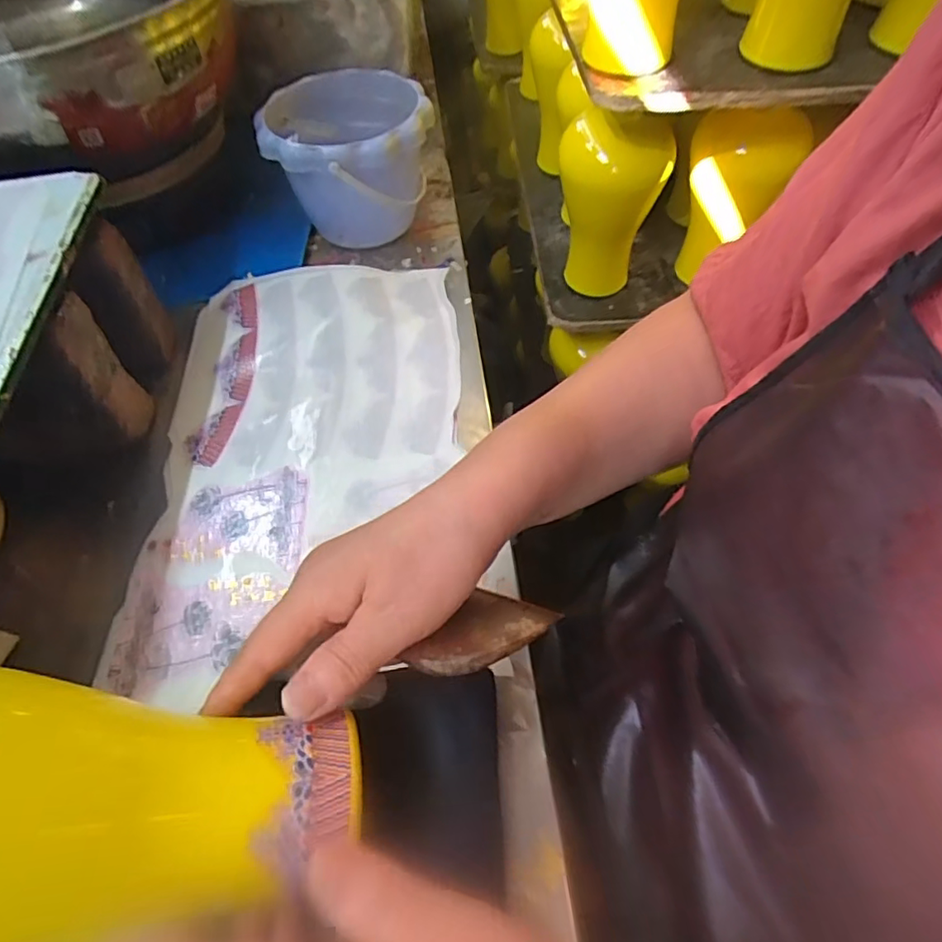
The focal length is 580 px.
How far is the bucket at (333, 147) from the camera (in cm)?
57.6
